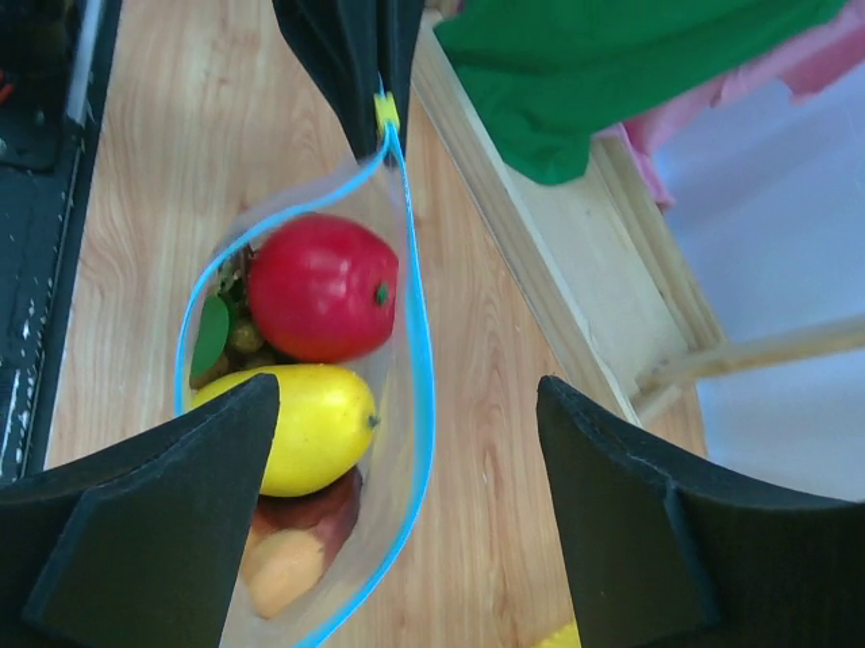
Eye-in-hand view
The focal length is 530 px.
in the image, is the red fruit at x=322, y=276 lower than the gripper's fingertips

No.

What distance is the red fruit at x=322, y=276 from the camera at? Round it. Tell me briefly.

Maybe 10 inches.

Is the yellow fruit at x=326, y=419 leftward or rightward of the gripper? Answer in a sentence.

Pretty sure it's left.

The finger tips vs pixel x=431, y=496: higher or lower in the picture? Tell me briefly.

The finger tips are higher in the picture.

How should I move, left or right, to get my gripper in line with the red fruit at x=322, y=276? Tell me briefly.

Looks like left.

